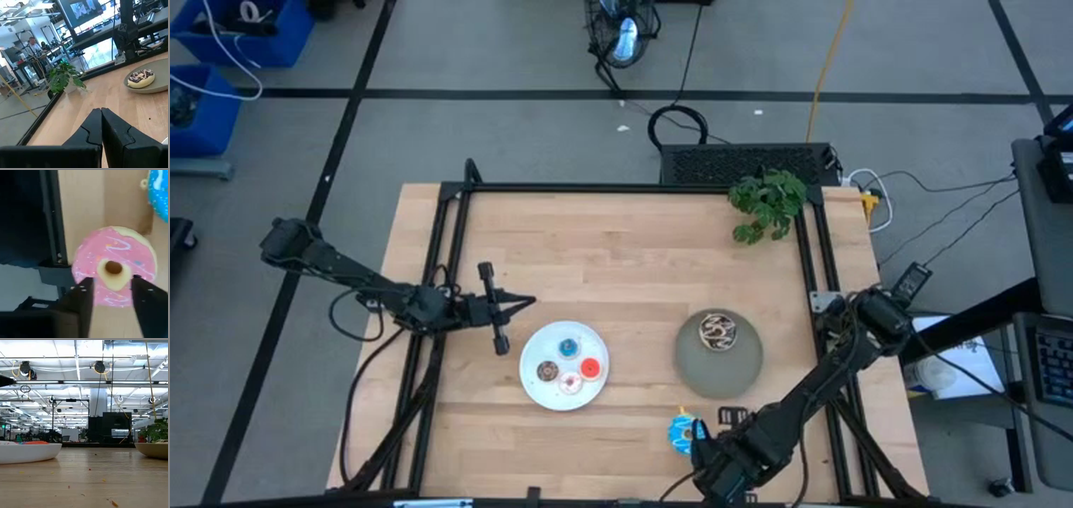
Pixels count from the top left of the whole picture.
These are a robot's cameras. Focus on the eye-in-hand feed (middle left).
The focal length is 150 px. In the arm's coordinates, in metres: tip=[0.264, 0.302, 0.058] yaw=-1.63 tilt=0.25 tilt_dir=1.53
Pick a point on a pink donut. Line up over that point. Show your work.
Pink donut: at (114, 265)
Going straight down, the gripper lands at: (117, 262)
Offset right in the picture ≈ -0.004 m
Offset up in the picture ≈ -0.009 m
Picture right, in the arm's axes = (cos(yaw), sin(yaw)) = (cos(-1.63), sin(-1.63)) = (-0.059, -0.998)
Picture up, in the arm's axes = (-sin(yaw), cos(yaw)) = (0.998, -0.059)
Move = offset right × picture right + offset up × picture up = -0.004 × (-0.059, -0.998) + (-0.009) × (0.998, -0.059) = (-0.009, 0.005) m
Target = tip + move = (0.264, 0.302) + (-0.009, 0.005) = (0.255, 0.307) m
Distance to move = √((-0.009)² + 0.005²) = 0.010 m
Lined up to begin with (within 0.02 m)? 0.010 < 0.02, so yes
